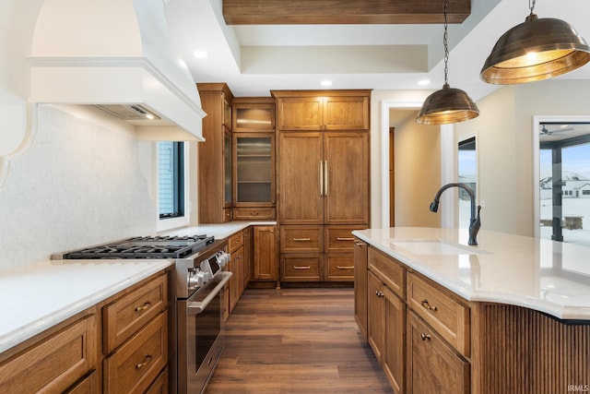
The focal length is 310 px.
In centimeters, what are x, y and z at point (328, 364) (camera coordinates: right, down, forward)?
(24, 118, 222)

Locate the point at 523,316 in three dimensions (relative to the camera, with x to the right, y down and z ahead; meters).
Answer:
(0.70, 0.37, 0.96)

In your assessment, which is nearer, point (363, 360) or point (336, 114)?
point (363, 360)

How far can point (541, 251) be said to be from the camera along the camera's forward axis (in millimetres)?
1594

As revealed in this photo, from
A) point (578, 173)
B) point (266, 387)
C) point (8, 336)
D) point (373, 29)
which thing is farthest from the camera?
point (578, 173)

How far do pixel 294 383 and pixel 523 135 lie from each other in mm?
3835

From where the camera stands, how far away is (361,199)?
13.4ft

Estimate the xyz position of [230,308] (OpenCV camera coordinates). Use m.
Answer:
(-0.62, 1.07, 3.01)

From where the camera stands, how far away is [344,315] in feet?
10.2

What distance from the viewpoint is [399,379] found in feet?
5.24

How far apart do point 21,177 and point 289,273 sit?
3135 mm

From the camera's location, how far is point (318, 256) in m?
4.08

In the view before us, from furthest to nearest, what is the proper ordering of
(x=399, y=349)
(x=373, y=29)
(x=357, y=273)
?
(x=373, y=29)
(x=357, y=273)
(x=399, y=349)

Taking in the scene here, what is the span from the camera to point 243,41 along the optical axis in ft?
11.4

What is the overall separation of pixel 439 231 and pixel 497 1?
1764mm

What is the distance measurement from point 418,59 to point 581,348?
3.41m

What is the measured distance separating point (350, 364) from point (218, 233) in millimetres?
1444

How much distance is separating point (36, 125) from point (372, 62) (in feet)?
10.7

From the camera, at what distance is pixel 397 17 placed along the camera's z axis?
283 centimetres

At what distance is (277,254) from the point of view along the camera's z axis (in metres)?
4.07

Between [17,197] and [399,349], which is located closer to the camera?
[17,197]

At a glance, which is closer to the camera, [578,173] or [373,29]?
[373,29]

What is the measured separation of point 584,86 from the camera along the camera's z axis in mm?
3865
